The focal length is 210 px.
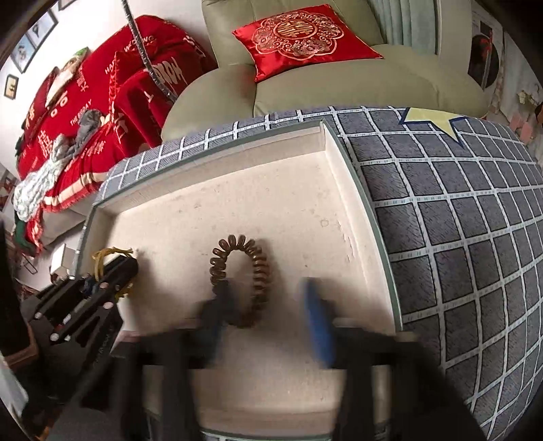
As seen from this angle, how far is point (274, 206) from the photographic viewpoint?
16.4 centimetres

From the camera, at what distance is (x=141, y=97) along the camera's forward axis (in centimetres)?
49.1

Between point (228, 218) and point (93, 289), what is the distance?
0.426 ft

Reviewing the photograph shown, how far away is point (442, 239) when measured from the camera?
0.379 ft

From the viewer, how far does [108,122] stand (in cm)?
80.6

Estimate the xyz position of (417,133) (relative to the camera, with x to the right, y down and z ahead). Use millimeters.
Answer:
(163, -105, 162)

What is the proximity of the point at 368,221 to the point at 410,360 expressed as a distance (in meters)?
0.08

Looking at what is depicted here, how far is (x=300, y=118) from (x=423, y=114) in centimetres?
15.9

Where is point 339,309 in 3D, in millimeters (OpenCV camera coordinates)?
(46, 49, 118)

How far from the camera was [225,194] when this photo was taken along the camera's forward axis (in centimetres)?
18.3

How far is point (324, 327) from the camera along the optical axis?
0.08 metres

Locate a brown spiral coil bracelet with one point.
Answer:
(248, 275)

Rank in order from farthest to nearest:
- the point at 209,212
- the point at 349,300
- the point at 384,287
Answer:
the point at 209,212 > the point at 349,300 > the point at 384,287

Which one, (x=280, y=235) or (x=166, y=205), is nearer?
(x=280, y=235)

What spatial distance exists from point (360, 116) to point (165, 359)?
260mm

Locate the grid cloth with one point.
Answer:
(458, 221)

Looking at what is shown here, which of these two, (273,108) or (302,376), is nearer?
(302,376)

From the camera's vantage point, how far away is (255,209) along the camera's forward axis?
0.549 ft

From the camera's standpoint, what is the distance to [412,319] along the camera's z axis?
4.01 inches
